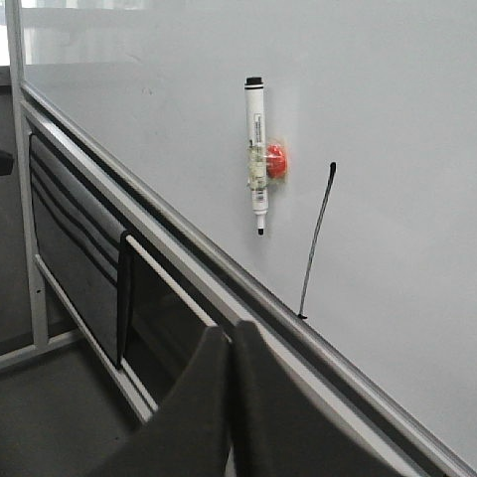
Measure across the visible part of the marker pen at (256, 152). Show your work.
Actual span: about 13.8 cm
Opposite edges: (254, 77), (259, 234)
Span in the image = sqrt((259 - 254)^2 + (234 - 77)^2) = 157 px
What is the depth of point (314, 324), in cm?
43.7
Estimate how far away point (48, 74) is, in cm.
81.3
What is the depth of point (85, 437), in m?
1.204
